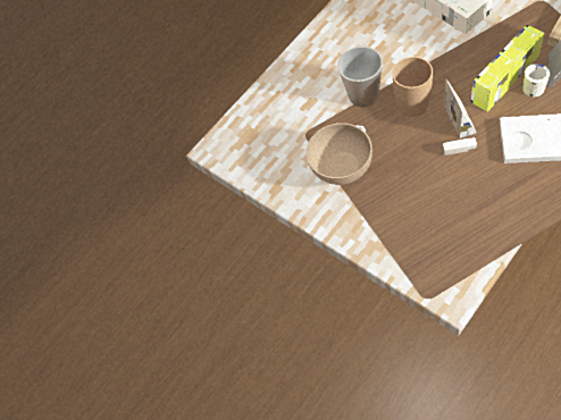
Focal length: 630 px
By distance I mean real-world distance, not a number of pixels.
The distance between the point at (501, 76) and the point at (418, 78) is 5.5 in.
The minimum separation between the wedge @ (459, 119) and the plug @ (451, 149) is 0.6 in.
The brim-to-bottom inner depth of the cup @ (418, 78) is 3.2 in.
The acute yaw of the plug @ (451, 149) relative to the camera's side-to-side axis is 5 degrees.
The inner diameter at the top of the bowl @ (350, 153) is 4.1 in.
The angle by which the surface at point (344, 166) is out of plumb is 90 degrees.
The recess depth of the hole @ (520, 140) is 0.3 in.
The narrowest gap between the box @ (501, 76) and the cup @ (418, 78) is 2.7 in.
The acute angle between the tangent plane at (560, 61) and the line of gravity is 20 degrees.
